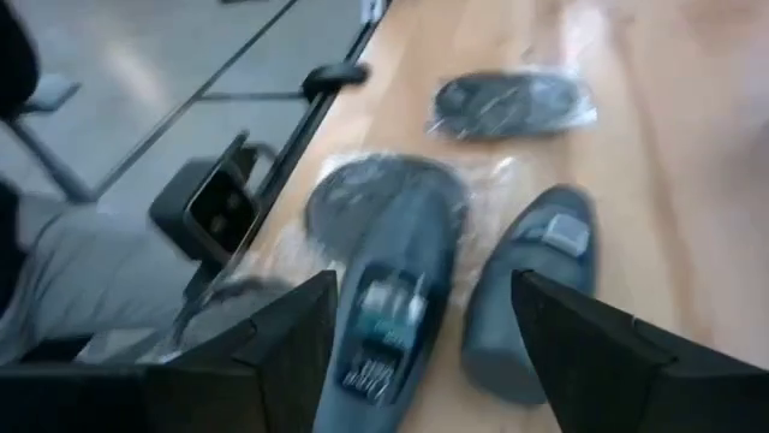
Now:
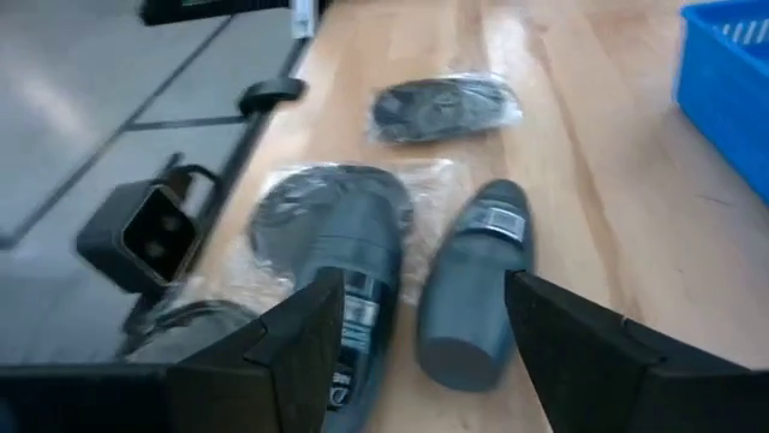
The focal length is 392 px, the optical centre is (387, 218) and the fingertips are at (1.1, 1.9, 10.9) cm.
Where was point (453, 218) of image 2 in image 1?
[510, 221]
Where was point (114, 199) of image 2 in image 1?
[185, 172]
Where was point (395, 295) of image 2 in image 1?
[446, 296]
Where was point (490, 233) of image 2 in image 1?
[548, 241]
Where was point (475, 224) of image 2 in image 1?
[532, 229]
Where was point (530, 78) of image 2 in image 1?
[608, 76]
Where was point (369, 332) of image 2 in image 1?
[414, 332]
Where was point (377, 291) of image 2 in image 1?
[426, 291]
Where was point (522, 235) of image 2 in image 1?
[584, 246]
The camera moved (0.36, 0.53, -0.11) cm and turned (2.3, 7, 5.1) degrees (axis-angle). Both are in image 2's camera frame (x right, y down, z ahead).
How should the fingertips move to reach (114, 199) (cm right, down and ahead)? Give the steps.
Match in image 1: (185, 172)
Lens distortion: small
Without the rotation = (185, 172) rotated by (-2.3, -7, -5.1) degrees = (118, 207)
Shift in y = 207 - 199 = 8 px, too small to triangulate
Depth by eye ≈ 19.5 cm
Right of the camera ≈ -13.8 cm
Down from the camera ≈ -1.0 cm
Offset = (right, down, depth) - fingertips = (-13.8, -1.0, 19.5) - (1.1, 1.9, 10.9) = (-14.9, -2.9, 8.6) cm
Between the fingers? no
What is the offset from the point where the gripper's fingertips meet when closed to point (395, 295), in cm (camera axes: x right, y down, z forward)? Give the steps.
Match in image 1: (446, 296)
Lens distortion: small, but the shift is too small to rely on once the turn is undone
Depth by eye ≈ 16.5 cm
Right of the camera = (x - centre x) · depth / focal length = (395 - 387) · 16.5 / 392 = 0.3 cm
Down from the camera = (y - centre y) · depth / focal length = (295 - 218) · 16.5 / 392 = 3.2 cm
Offset = (right, down, depth) - fingertips = (0.3, 3.2, 16.5) - (1.1, 1.9, 10.9) = (-0.8, 1.3, 5.6) cm
Between the fingers? no
